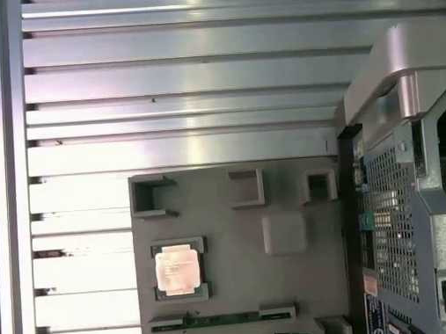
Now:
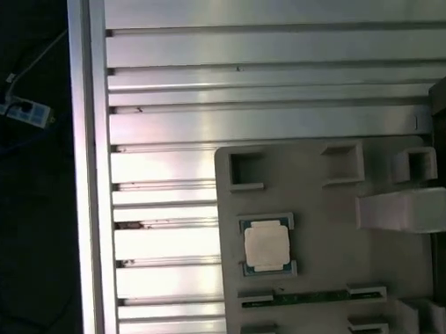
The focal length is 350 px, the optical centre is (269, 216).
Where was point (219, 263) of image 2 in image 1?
[135, 288]
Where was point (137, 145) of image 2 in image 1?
[57, 176]
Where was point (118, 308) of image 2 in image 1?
out of view
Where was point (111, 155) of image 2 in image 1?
[30, 186]
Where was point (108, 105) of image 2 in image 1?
[27, 139]
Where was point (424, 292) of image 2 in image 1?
[340, 310]
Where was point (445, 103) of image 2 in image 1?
[343, 125]
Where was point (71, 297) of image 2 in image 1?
hidden
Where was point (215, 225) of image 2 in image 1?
[132, 251]
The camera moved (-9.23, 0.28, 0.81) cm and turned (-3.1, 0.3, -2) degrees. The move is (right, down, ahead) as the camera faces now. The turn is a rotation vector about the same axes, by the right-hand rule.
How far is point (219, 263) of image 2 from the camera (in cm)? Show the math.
In image 1: (135, 288)
Lens distortion: small
With the camera's turn undone = (135, 288) rotated by (3.1, -0.3, 2) degrees = (132, 264)
Shift in x = 132 - 219 = -87 px
Pixels from centre = 132 - 269 = -137 px
Depth = (focal length · move right - pixels from centre · move ahead) / shift = (350 · (-9.23) - (-137) · 0.81) / (-87) = (-3230.5 - (-110.97)) / (-87) = -3119.53 / (-87) = 35.9 cm
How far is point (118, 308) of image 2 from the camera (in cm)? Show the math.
In image 1: out of view, so can't triangulate
Estimated depth ≈ 36.1 cm
